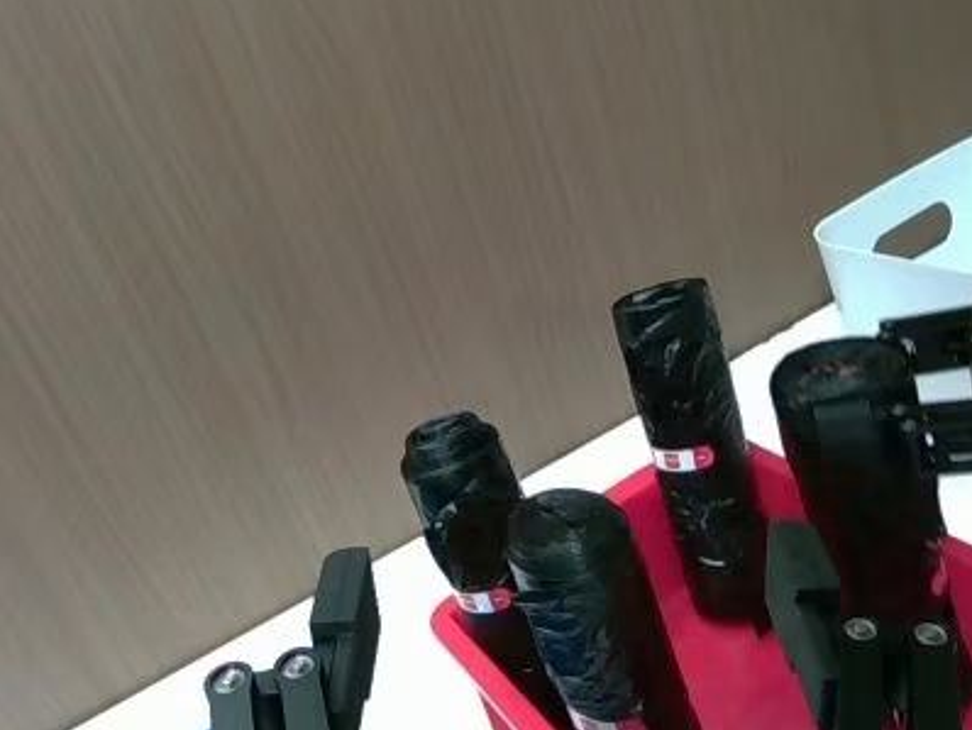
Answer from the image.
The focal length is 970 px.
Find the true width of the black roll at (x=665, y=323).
43 mm
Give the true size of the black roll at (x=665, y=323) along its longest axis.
158 mm
